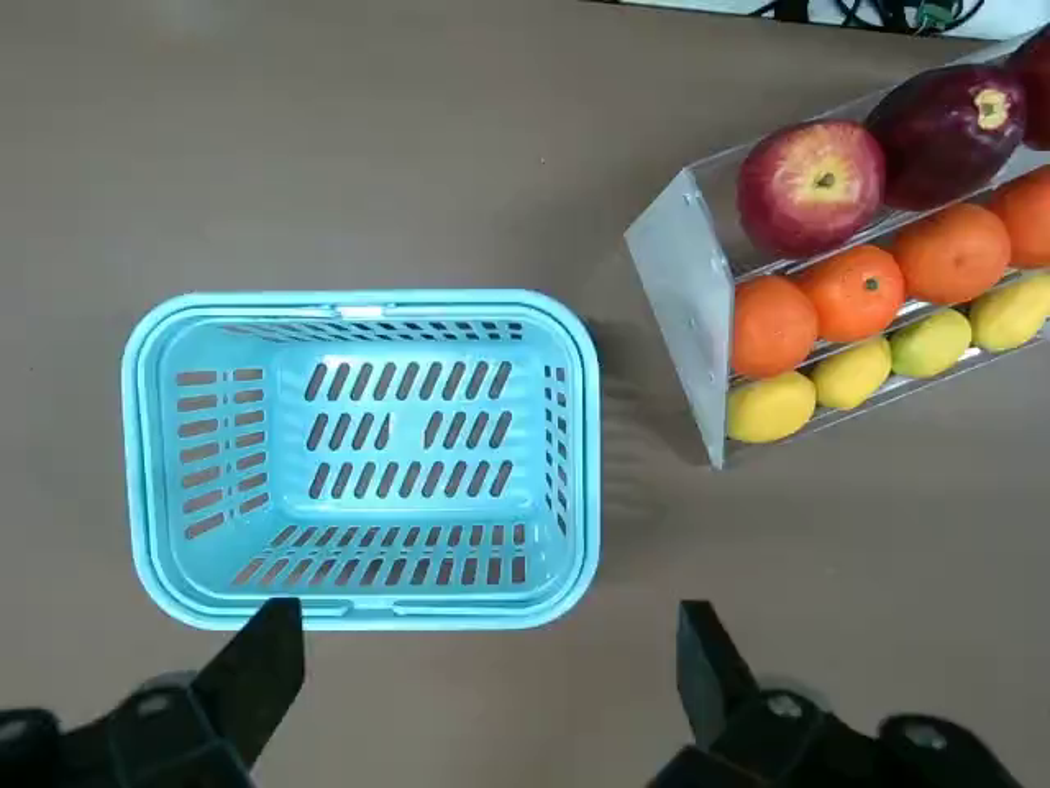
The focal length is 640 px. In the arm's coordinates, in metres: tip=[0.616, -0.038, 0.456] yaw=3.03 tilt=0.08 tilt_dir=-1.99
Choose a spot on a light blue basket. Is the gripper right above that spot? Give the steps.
Light blue basket: at (361, 307)
Going straight down, the gripper lands at: (516, 431)
Error right in the picture: about -0.102 m
Error up in the picture: about 0.100 m
Picture right, in the arm's axes = (cos(yaw), sin(yaw)) = (cos(3.03), sin(3.03)) = (-0.994, 0.111)
Picture up, in the arm's axes = (-sin(yaw), cos(yaw)) = (-0.111, -0.994)
Move = error right * picture right + error up * picture up = -0.102 * (-0.994, 0.111) + 0.100 * (-0.111, -0.994) = (0.090, -0.111) m
Goal = tip + move = (0.616, -0.038) + (0.090, -0.111) = (0.706, -0.149) m
Distance to move = sqrt(0.090^2 + (-0.111)^2) = 0.143 m
Lined up (within 0.02 m)? 0.143 >= 0.02, so no
